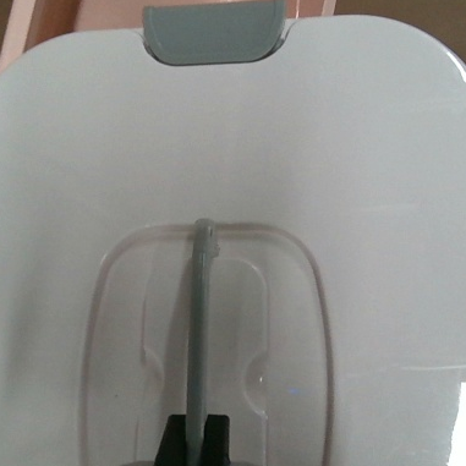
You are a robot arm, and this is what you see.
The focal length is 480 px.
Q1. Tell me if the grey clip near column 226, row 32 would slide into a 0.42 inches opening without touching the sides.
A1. No

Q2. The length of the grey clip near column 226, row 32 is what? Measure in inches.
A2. 2.3 inches

